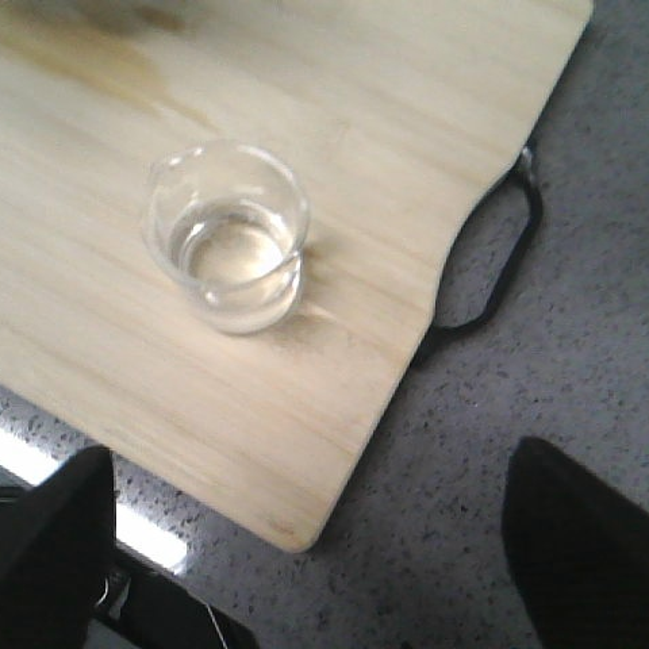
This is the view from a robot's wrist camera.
Query: how far forward along the tool axis is the wooden board at (31, 114) relative to the finger tips
Round it.
Result: I'd say 0.18 m.
Query: Q: in the gripper frame, how should the end effector translate to align with the wooden board at (31, 114)? Round it.
Result: 0.11 m left and 0.05 m up.
Query: Left or right: which way must the jaws travel to line up with the black strap handle at (440, 334)?
Result: The black strap handle at (440, 334)? right.
